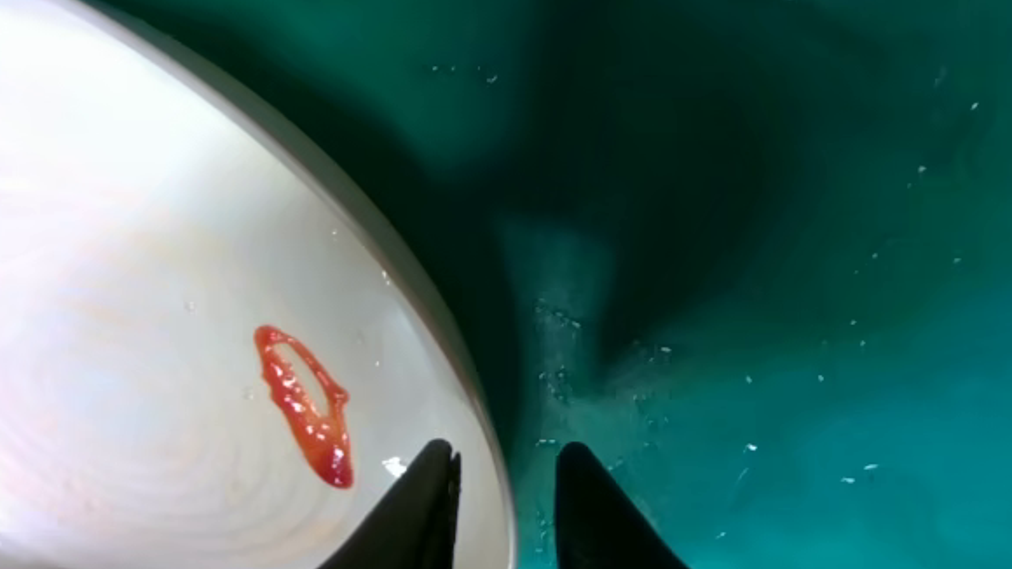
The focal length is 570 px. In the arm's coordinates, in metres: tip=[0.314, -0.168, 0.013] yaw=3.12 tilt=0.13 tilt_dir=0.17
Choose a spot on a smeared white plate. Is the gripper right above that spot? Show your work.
Smeared white plate: pixel (149, 238)
Spot straight below the gripper: (514, 396)
Gap right in the picture ≈ -0.069 m
Gap up in the picture ≈ 0.030 m
Picture right, in the arm's axes = (cos(yaw), sin(yaw)) = (cos(3.12), sin(3.12)) = (-1.000, 0.022)
Picture up, in the arm's axes = (-sin(yaw), cos(yaw)) = (-0.022, -1.000)
Move = gap right · picture right + gap up · picture up = -0.069 · (-1.000, 0.022) + 0.030 · (-0.022, -1.000) = (0.068, -0.032) m
New position = tip + move = (0.314, -0.168) + (0.068, -0.032) = (0.382, -0.200) m
Length of the move = √(0.068² + (-0.032)²) = 0.075 m
Lined up (within 0.02 m)? 0.075 ≥ 0.02, so no
